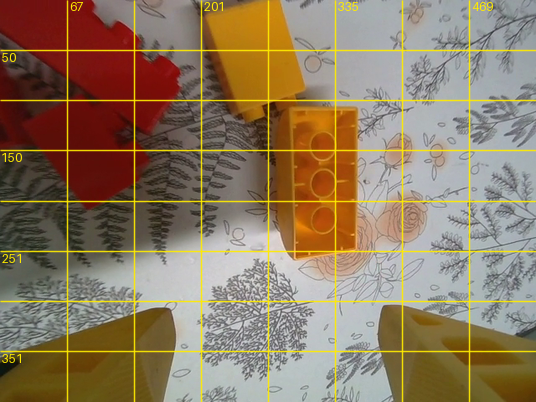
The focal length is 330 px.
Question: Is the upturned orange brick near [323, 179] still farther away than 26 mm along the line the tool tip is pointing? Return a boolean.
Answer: true

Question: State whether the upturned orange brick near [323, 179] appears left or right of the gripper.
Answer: right

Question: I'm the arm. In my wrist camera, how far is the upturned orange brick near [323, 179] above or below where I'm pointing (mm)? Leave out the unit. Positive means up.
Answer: 17

